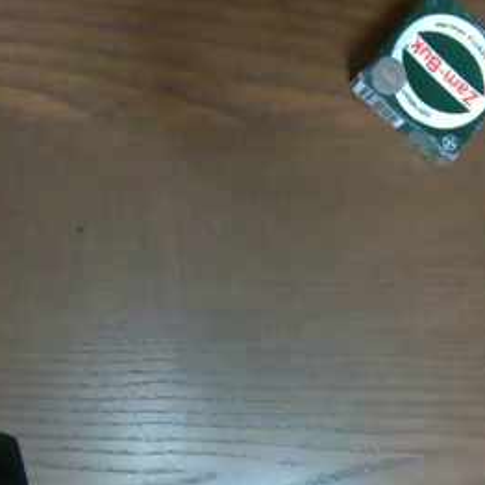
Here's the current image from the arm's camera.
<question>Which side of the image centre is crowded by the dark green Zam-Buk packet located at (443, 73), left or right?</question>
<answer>right</answer>
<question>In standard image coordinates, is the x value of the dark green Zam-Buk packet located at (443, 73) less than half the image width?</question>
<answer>no</answer>
